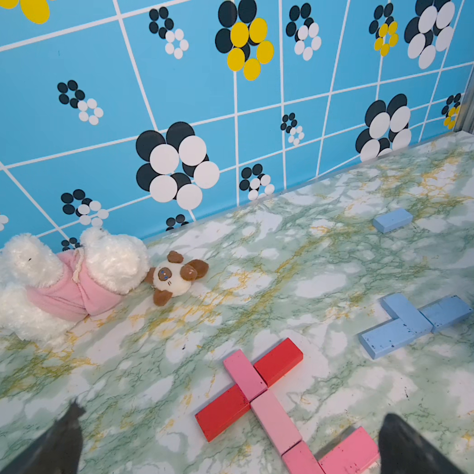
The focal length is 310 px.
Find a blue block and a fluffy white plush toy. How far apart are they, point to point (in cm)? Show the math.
Blue block: at (396, 219), depth ≈ 54.9 cm
Fluffy white plush toy: at (35, 290), depth ≈ 40.1 cm
Difference across the image ≈ 56.6 cm
Depth difference = 54.9 − 40.1 = 14.8 cm
Straight-line distance = √(difference across the image² + depth difference²) = √(56.6² + 14.8²) = 58.5 cm
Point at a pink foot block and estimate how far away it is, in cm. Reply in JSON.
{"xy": [353, 456], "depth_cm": 31.4}
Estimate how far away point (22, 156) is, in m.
0.50
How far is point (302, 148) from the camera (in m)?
0.69
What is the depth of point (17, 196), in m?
0.53
